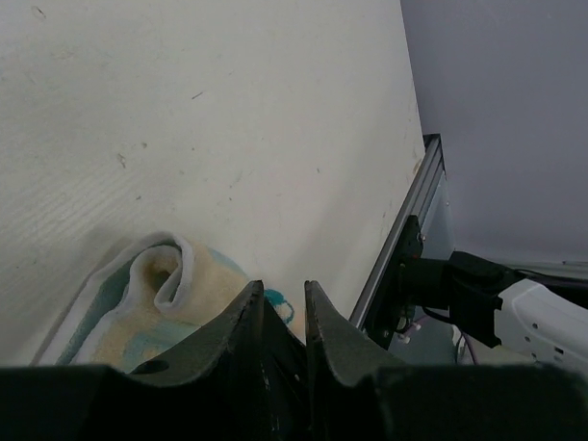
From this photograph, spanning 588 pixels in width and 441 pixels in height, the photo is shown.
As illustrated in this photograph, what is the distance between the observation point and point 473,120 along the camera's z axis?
608 millimetres

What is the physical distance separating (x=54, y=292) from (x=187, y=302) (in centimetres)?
5.7

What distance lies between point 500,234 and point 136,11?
74.3cm

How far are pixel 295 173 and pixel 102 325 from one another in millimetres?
185

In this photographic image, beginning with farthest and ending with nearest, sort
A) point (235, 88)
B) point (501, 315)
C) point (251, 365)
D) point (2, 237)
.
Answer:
point (501, 315)
point (235, 88)
point (2, 237)
point (251, 365)

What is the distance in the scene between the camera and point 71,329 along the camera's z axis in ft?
0.553

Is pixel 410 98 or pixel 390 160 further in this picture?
pixel 410 98

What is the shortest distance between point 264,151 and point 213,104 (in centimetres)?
5.5

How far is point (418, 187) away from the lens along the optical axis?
1.892ft

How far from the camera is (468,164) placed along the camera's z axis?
2.181 ft

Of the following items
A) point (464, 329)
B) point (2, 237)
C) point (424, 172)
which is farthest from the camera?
point (424, 172)

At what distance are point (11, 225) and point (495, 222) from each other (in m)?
0.761

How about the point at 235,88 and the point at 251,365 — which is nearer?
the point at 251,365

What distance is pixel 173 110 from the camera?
0.684 feet

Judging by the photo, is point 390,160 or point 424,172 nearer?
point 390,160

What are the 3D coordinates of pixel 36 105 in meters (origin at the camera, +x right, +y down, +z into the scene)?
(-0.105, -0.047, 0.154)

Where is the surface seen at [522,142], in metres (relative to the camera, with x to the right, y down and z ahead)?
(0.371, -0.127, 0.594)

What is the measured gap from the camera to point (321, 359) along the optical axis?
0.243 feet

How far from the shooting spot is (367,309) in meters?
0.422

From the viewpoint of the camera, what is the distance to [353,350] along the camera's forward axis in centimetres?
7.9

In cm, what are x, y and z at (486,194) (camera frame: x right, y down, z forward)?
(36.0, -4.8, 68.8)

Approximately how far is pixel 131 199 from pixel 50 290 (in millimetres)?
54

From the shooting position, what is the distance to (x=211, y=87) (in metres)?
0.230
